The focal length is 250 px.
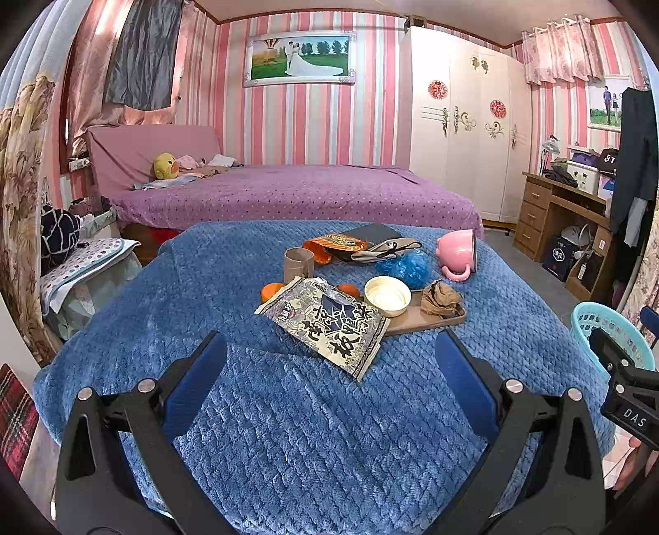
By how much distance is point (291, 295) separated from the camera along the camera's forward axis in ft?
0.863

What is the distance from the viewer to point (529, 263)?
1.674m

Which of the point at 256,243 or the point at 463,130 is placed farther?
the point at 463,130

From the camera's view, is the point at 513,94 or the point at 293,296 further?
the point at 513,94

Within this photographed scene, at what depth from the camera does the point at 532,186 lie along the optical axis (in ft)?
5.528

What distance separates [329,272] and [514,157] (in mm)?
2959

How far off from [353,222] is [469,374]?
528 millimetres

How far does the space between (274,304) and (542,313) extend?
15.62 inches

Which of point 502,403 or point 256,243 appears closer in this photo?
point 502,403

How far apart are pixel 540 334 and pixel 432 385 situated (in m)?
0.196

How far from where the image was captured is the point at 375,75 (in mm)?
2379

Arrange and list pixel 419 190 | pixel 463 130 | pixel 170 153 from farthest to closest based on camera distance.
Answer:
pixel 463 130 → pixel 170 153 → pixel 419 190

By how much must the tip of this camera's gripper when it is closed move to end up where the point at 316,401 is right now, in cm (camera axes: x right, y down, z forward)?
(-1.1, 8.4, 6.3)

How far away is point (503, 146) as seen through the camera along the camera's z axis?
6.913 ft

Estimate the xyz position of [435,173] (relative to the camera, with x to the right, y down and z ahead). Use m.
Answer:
(1.065, -0.897, 2.308)

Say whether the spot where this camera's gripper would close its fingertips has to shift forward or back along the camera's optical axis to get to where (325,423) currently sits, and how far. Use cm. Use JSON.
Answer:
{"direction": "forward", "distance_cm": 4.6}

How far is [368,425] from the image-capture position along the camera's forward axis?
0.175 meters

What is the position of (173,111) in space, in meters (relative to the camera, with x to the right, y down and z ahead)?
(-1.462, -1.409, 1.737)

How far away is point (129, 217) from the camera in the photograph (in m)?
1.094

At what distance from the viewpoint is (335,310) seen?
0.880 ft

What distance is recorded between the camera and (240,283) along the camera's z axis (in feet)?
1.209

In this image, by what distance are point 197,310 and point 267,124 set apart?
9.809 feet

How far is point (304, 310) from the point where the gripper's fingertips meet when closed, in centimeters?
12.8

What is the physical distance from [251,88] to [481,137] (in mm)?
2679

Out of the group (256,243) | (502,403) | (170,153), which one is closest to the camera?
(502,403)

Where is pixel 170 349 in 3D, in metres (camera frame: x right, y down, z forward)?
(-0.170, 0.093, 0.222)

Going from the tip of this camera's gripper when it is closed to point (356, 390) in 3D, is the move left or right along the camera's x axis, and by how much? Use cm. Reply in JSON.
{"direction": "right", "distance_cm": 2.4}
